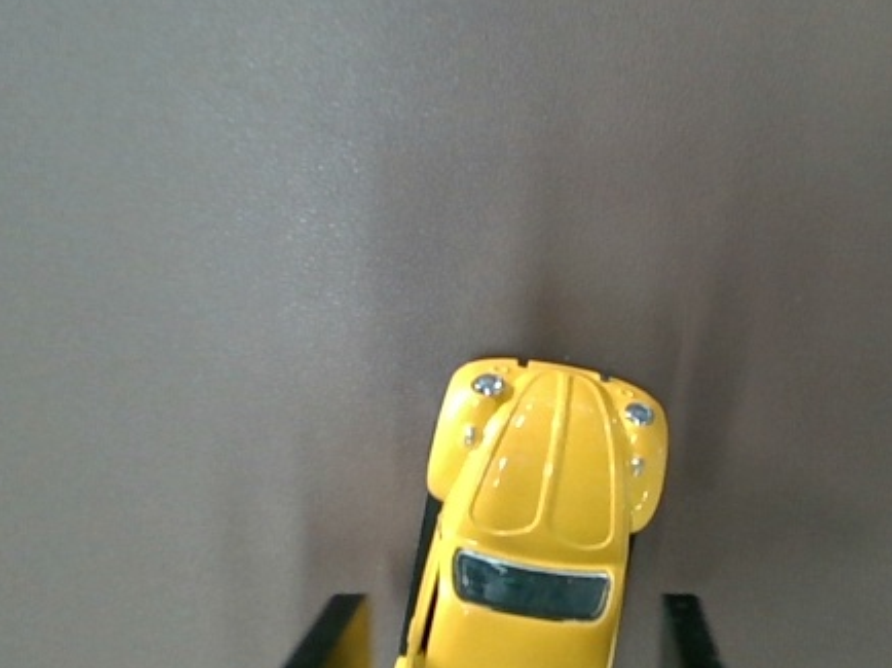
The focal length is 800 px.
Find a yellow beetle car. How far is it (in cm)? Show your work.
Position in the image: (549, 453)
Opposite edges: (419, 576), (619, 612)
Span in pixels = √((619 − 419)² + (612 − 576)²) = 203 px
True span ≈ 3.9 cm
Distance = focal length × true span / span in pixels = 800 × 3.9 / 203 = 15.4 cm
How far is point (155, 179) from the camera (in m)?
0.165
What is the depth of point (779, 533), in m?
0.182
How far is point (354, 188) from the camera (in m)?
0.167
